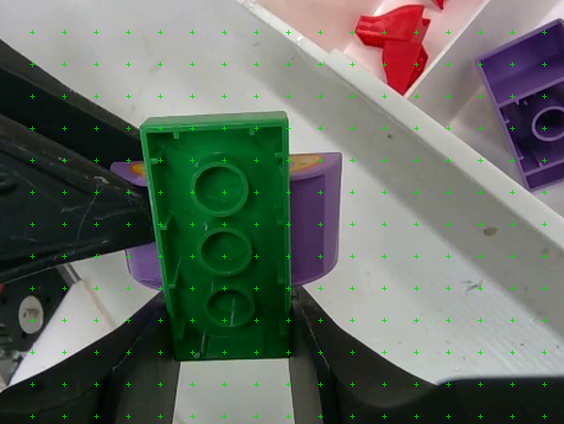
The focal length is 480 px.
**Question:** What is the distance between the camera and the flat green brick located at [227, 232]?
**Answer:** 114 millimeters

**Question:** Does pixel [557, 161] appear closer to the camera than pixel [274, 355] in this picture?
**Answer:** no

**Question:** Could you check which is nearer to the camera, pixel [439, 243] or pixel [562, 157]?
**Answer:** pixel [562, 157]

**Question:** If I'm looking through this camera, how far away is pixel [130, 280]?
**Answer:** 333 millimeters

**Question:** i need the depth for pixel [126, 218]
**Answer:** 116 millimeters

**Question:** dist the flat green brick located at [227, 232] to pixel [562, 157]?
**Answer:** 143 millimeters

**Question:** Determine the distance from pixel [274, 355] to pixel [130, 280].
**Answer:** 229 millimeters

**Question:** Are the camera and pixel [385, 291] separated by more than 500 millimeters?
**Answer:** no

